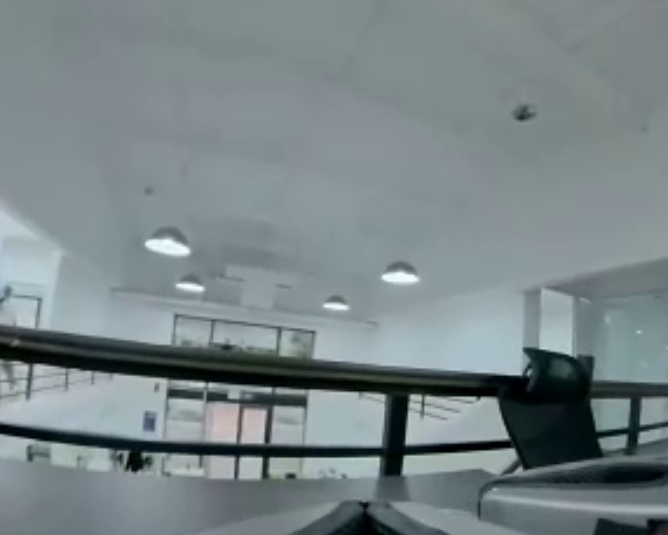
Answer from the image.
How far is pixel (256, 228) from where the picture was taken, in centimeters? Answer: around 610.4 cm
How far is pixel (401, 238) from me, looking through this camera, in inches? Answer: around 241.6 in
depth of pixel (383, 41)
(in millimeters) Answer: around 2925 mm
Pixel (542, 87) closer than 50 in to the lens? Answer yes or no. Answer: no
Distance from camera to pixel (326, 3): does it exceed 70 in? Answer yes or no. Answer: yes
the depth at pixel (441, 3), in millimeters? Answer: around 2462 mm
